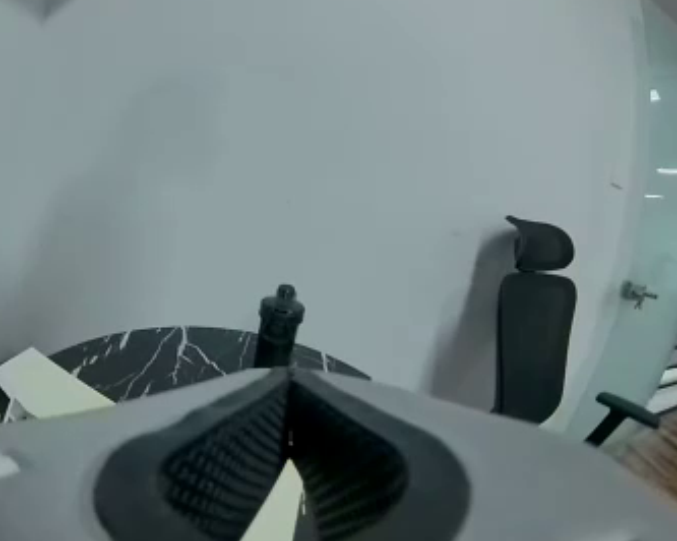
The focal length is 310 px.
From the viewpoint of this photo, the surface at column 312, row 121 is 0.867 m away.
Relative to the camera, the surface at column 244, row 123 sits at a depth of 0.830 m.
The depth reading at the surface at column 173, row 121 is 0.784 m.
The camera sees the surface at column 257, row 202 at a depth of 0.902 m.
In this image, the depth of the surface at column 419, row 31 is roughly 0.847 m.
